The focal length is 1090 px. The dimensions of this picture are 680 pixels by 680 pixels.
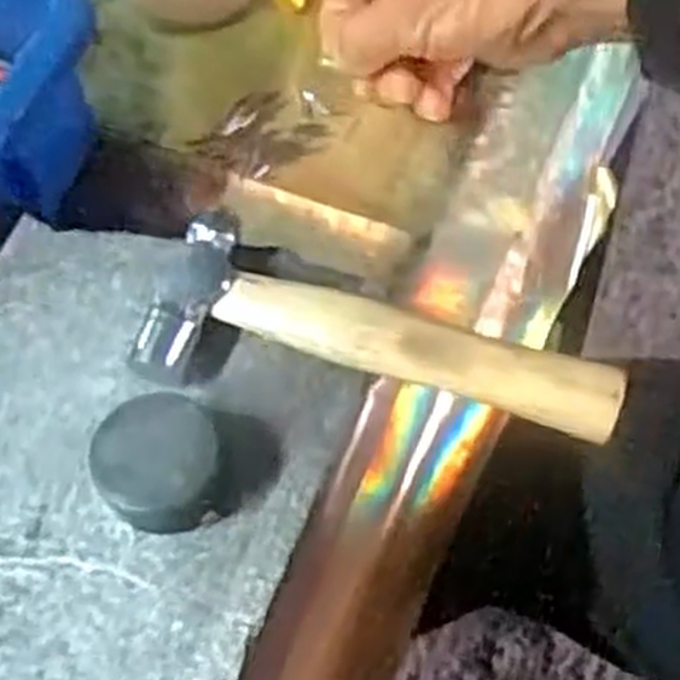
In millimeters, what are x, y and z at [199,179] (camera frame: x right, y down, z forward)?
(-55, -63, 460)

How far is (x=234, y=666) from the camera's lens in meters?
0.31

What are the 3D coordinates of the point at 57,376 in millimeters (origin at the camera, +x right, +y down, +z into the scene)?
(-89, 13, 361)

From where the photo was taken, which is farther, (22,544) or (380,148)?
(380,148)

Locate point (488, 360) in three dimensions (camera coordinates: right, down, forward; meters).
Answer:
(0.046, 0.007, 0.336)

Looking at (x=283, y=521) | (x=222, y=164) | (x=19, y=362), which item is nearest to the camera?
(x=283, y=521)

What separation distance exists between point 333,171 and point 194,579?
20.0cm

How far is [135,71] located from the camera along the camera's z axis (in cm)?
49.0

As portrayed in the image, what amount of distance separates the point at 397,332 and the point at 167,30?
221 mm

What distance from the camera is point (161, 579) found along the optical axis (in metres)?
0.33

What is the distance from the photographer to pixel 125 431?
32.8cm

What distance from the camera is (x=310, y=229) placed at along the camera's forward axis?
0.45m

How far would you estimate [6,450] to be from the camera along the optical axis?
35.1cm

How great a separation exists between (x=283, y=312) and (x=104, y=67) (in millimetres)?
192

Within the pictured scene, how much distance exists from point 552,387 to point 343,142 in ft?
0.59

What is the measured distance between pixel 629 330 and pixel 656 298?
43mm

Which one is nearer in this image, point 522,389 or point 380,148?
point 522,389

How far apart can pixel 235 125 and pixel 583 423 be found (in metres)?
0.22

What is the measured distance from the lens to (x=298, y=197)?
0.46 metres

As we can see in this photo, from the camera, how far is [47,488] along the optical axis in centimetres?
34.3

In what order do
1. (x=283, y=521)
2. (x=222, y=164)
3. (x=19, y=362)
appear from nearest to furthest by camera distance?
1. (x=283, y=521)
2. (x=19, y=362)
3. (x=222, y=164)

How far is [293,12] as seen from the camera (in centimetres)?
49.2

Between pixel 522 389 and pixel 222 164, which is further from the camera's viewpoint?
pixel 222 164
